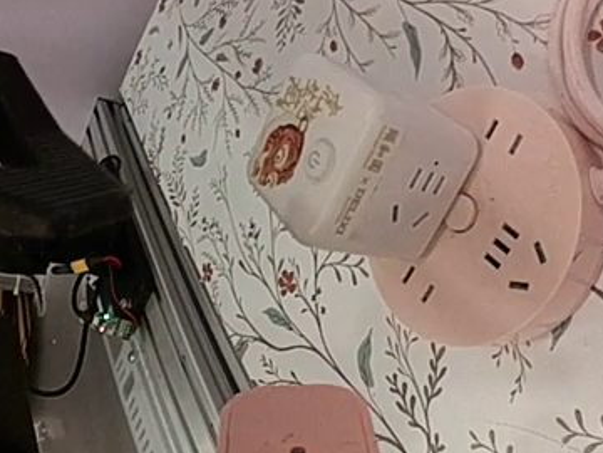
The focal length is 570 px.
Q1. I want the one farther from the camera, the spot at pixel (270,235) or the spot at pixel (365,442).
A1. the spot at pixel (270,235)

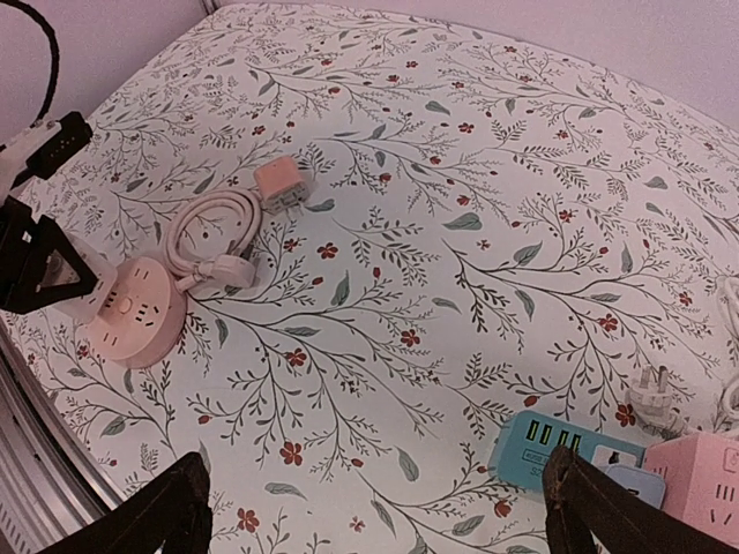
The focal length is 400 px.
Q2. I want the one farther from the camera, the spot at pixel (135,99) or the spot at pixel (617,74).
A2. the spot at pixel (135,99)

